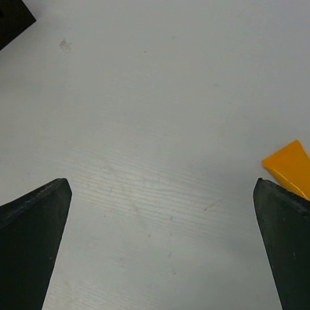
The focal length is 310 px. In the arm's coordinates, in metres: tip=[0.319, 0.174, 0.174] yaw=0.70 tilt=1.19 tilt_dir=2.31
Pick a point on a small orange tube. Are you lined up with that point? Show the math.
Small orange tube: at (301, 172)
Spot straight below the gripper: (180, 218)
Offset right in the image: about 0.118 m
Offset up in the image: about 0.039 m
Image right, in the arm's axes = (cos(yaw), sin(yaw)) = (cos(0.70), sin(0.70)) = (0.765, 0.644)
Image up, in the arm's axes = (-sin(yaw), cos(yaw)) = (-0.644, 0.765)
Move = offset right * image right + offset up * image up = 0.118 * (0.765, 0.644) + 0.039 * (-0.644, 0.765) = (0.065, 0.106) m
Target = tip + move = (0.319, 0.174) + (0.065, 0.106) = (0.384, 0.280) m
Distance to move = sqrt(0.065^2 + 0.106^2) = 0.124 m
Lined up (within 0.02 m)? 0.124 >= 0.02, so no
